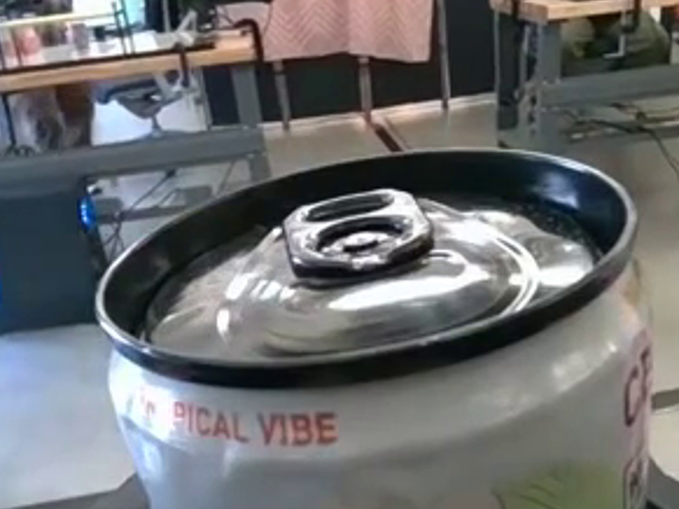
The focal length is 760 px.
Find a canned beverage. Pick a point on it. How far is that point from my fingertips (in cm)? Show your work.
Where the fingertips would meet: at (426, 482), depth ≈ 10.9 cm
Canned beverage: at (386, 472), depth ≈ 6.5 cm
Ahead = object depth - fingertip depth = 6.5 - 10.9 = -4.4 cm
Right of the fingertips ≈ -0.8 cm
Down from the fingertips ≈ -0.8 cm
Total distance = √(ahead² + right² + down²) = √((-4.4)² + (-0.8)² + (-0.8)²) = 4.5 cm
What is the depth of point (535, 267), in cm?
7.9
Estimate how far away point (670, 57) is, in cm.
315.5
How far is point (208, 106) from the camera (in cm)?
308.7
